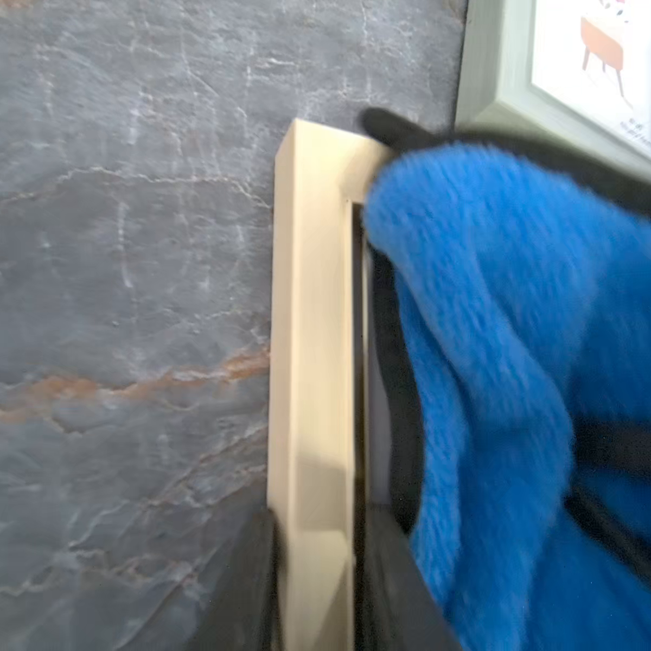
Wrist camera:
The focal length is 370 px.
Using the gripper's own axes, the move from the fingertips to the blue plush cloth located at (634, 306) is 71 millimeters right, 55 millimeters up and 9 millimeters forward.
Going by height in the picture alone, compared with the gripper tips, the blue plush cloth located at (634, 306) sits higher.
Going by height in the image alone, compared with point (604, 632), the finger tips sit higher.
